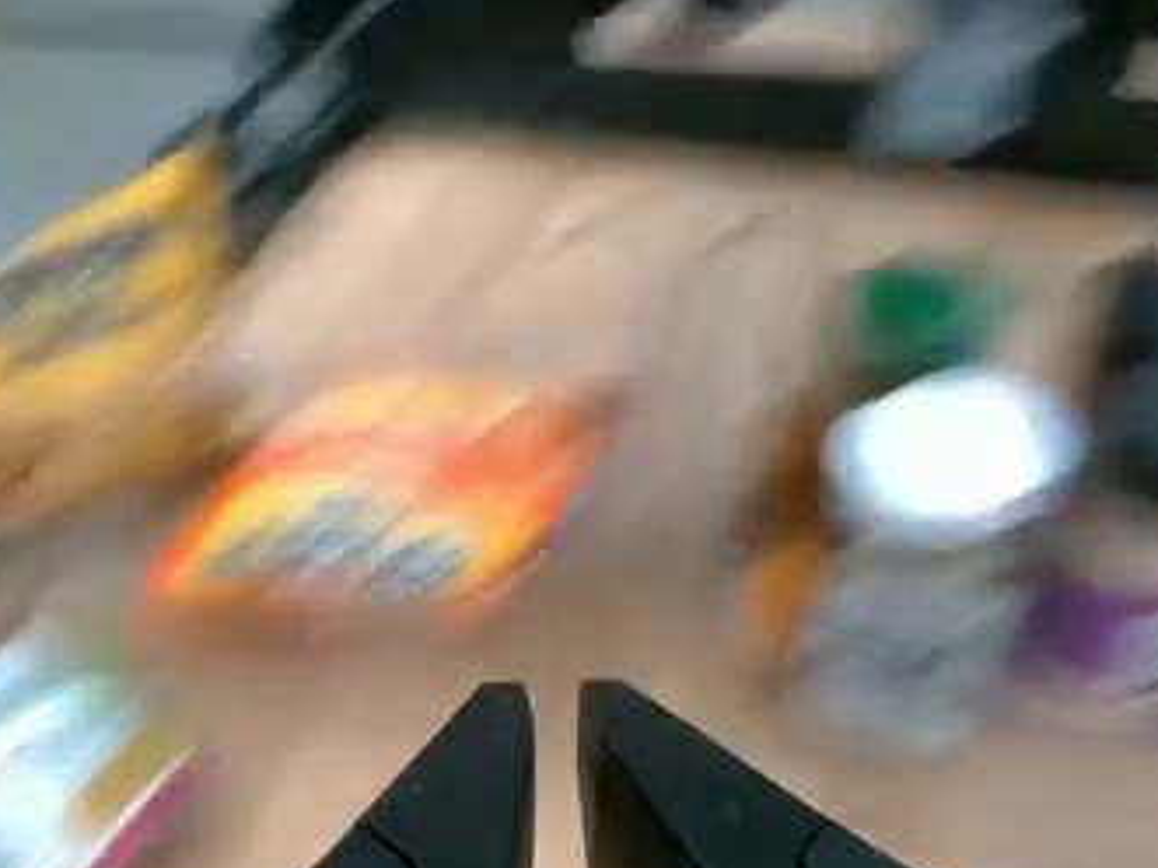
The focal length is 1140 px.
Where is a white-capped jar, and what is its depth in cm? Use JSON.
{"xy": [942, 544], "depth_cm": 27.2}
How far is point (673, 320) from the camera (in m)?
0.490
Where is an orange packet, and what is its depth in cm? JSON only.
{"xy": [369, 498], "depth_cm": 36.2}
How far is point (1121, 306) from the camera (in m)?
0.302
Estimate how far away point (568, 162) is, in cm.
58.6
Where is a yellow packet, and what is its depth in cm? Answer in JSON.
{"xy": [54, 323], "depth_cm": 38.8}
